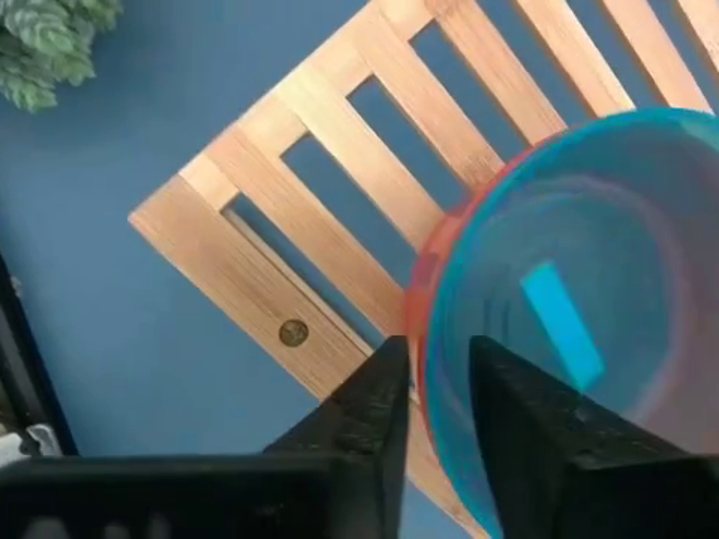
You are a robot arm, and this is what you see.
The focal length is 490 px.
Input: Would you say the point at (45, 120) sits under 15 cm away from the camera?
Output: no
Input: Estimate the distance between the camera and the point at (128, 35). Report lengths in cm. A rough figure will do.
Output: ~29 cm
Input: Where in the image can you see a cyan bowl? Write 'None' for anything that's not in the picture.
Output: (631, 270)
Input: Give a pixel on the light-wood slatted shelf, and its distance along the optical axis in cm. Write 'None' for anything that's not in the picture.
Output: (364, 159), 15 cm
